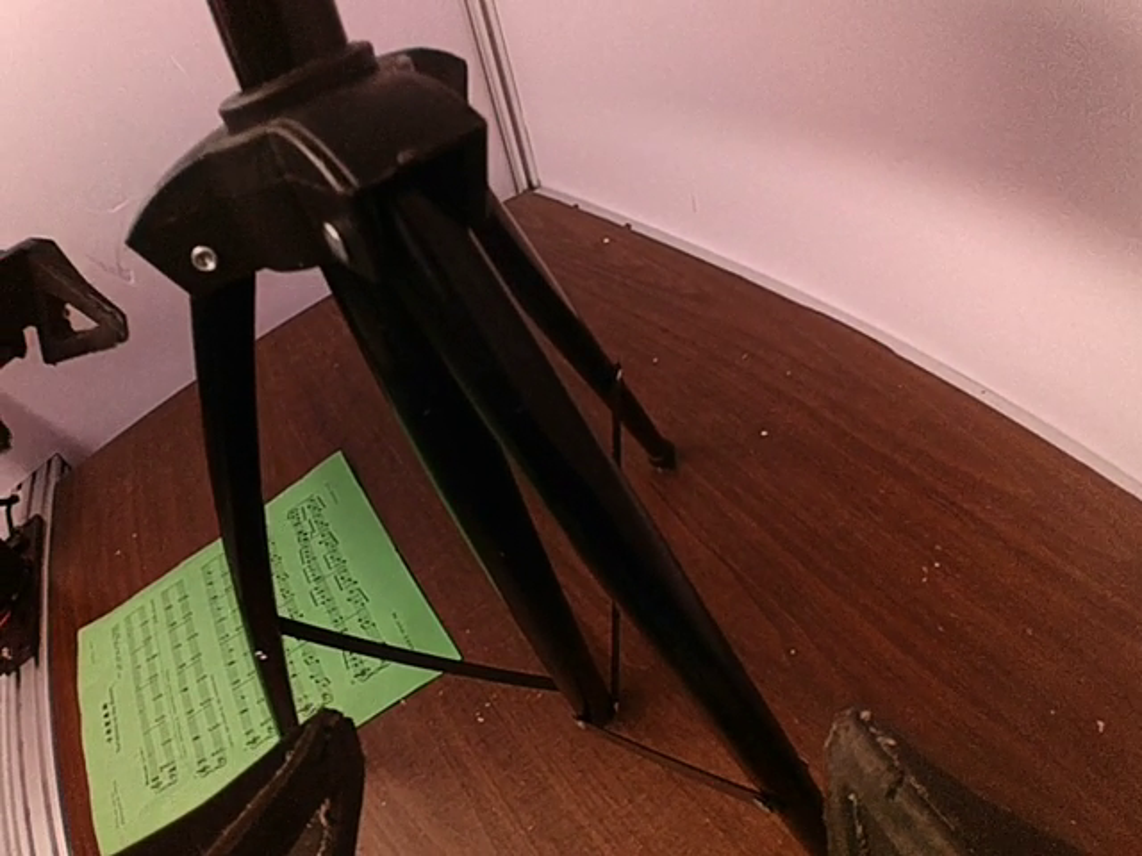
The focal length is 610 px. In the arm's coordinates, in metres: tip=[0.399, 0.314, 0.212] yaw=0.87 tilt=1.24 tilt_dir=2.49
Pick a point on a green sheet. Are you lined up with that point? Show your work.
Green sheet: at (172, 703)
Going straight down, the gripper lands: below the image
Offset right in the image ≈ -0.316 m
Offset up in the image ≈ 0.075 m
Image right, in the arm's axes = (cos(yaw), sin(yaw)) = (cos(0.87), sin(0.87)) = (0.645, 0.764)
Image up, in the arm's axes = (-sin(yaw), cos(yaw)) = (-0.764, 0.645)
Move = offset right × image right + offset up × image up = -0.316 × (0.645, 0.764) + 0.075 × (-0.764, 0.645) = (-0.261, -0.193) m
Goal = tip + move = (0.399, 0.314) + (-0.261, -0.193) = (0.138, 0.121) m
Length of the move = √((-0.261)² + (-0.193)²) = 0.325 m
Lined up (within 0.02 m)? 0.325 ≥ 0.02, so no
